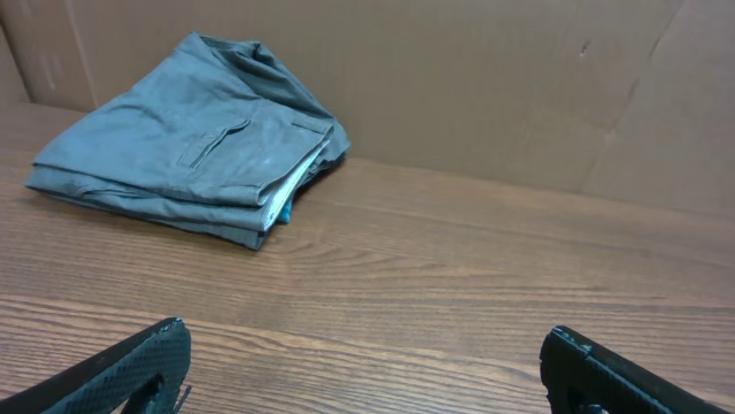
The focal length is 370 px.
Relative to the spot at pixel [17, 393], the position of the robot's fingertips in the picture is higher.
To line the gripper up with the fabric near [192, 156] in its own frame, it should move 19 cm left and 5 cm down.
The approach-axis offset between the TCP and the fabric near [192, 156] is 31 cm.
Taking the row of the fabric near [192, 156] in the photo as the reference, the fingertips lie below it.
